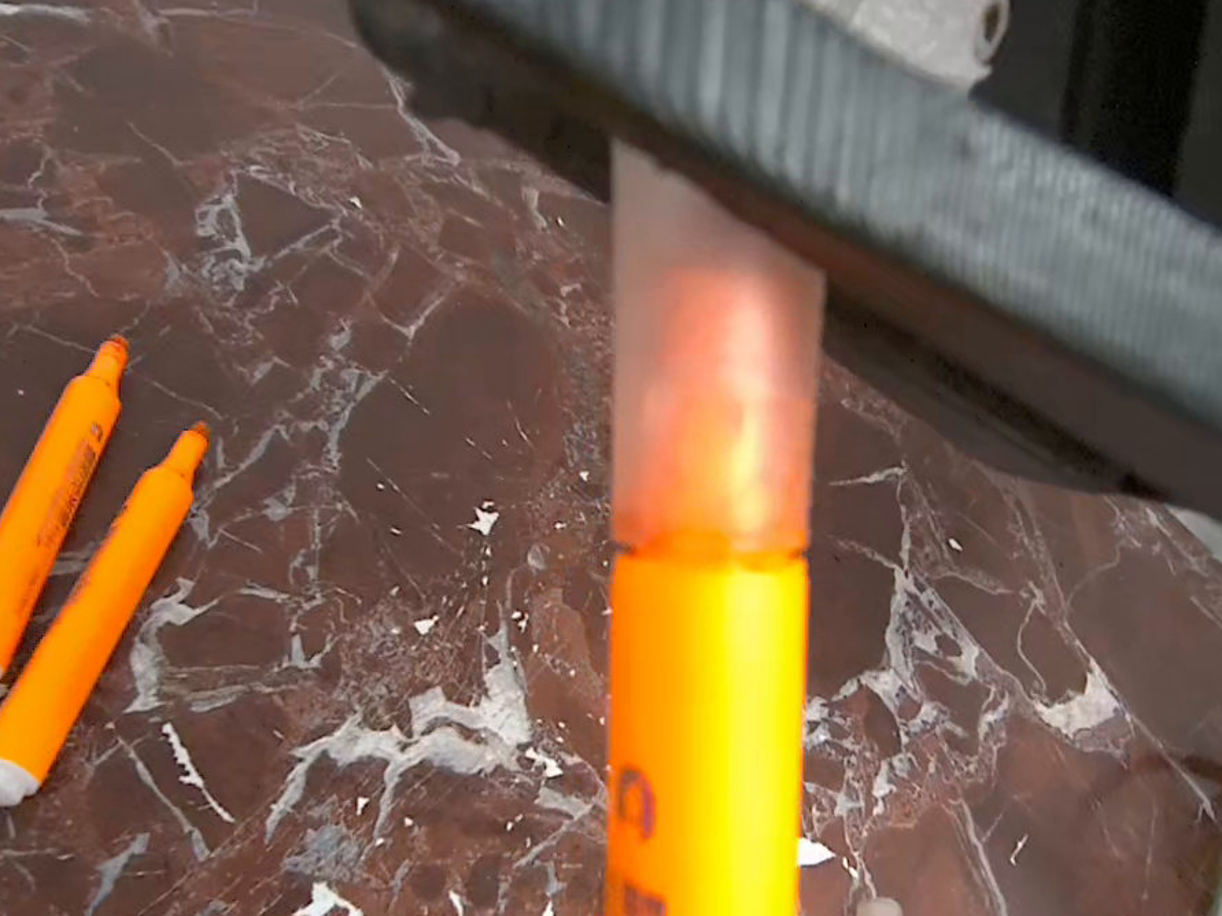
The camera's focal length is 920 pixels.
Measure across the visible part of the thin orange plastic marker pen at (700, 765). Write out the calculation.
True span ≈ 1.4 cm
Edges: (612, 765), (801, 767)
Apparent span = √((801 - 612)² + (767 - 765)²) = 189 px
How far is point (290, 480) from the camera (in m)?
0.31
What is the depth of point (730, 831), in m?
0.07
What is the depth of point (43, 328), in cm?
30.1
